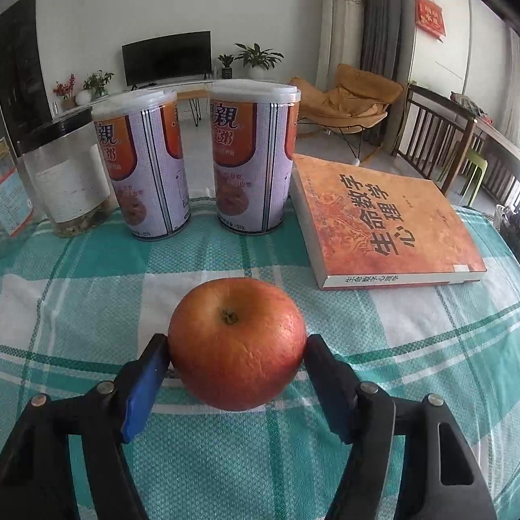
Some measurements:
Which direction, as seen by the camera, would carry the red apple away from the orange book rather than toward it: right or left?
Answer: Left
In image coordinates where y increases downward, which object has the smaller y value: the red apple or the orange book?
Answer: The orange book
To shift the view from the red apple toward the orange book, should the camera pan right or left?
Answer: Right
